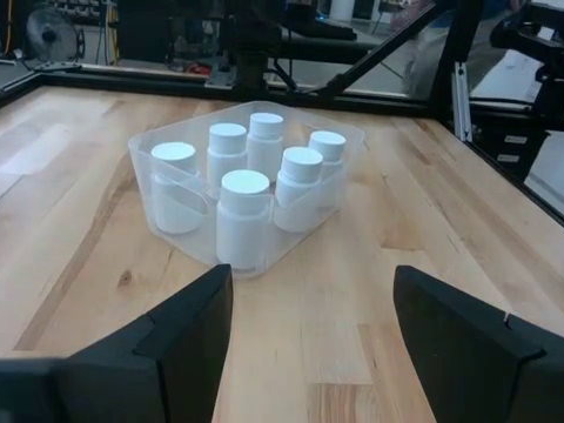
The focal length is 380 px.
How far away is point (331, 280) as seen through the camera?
10.40 inches

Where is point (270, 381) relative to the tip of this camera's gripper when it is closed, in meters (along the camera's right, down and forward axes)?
(-0.016, 0.070, 0.091)

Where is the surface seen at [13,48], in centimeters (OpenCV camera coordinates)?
(-221.4, -134.2, 310.7)

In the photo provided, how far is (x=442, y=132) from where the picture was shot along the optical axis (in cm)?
64.9

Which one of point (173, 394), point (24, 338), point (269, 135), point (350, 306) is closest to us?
point (173, 394)

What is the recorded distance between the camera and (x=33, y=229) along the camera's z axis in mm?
270

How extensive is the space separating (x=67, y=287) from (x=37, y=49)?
12.134 ft

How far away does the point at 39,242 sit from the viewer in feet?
0.853

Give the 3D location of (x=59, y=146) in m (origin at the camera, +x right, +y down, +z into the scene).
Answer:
(-0.213, -0.062, 0.361)

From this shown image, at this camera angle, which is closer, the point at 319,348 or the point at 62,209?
the point at 319,348

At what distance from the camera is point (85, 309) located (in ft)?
0.705

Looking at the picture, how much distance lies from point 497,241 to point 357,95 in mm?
483

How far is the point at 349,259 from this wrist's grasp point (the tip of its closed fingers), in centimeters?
17.9

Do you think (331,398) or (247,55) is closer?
(331,398)

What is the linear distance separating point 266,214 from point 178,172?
6.9 centimetres

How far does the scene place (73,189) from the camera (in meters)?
0.311

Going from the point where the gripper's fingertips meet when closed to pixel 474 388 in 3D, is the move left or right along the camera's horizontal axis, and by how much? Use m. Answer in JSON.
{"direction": "right", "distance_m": 0.026}

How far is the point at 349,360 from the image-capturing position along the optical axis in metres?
0.216

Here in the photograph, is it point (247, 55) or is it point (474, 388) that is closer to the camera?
point (474, 388)

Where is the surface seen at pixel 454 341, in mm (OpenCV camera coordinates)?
(35, 26, 76)

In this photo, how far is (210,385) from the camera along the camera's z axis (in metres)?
0.083

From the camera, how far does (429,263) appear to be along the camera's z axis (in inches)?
11.42

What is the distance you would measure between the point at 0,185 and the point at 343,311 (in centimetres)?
28.8

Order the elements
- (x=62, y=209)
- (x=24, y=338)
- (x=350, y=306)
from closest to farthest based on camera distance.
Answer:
(x=24, y=338) → (x=350, y=306) → (x=62, y=209)

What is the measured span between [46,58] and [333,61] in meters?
3.079

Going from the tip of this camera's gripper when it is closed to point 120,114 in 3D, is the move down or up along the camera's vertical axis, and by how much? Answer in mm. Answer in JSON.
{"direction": "up", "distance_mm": 167}

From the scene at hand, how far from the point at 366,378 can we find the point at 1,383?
202 mm
